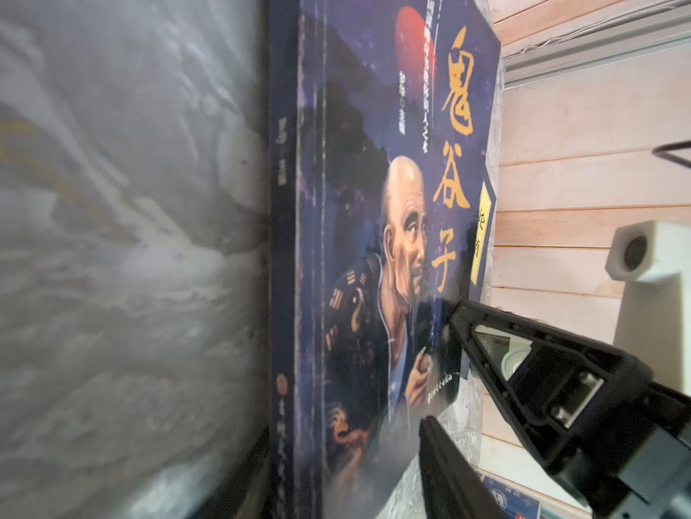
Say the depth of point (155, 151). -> Around 6.4 cm.
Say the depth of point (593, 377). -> Around 13.7 cm.
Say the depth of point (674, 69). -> Around 34.4 cm.
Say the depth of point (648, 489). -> Around 11.4 cm.
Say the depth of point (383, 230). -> Around 10.9 cm.
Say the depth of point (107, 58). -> Around 5.7 cm.
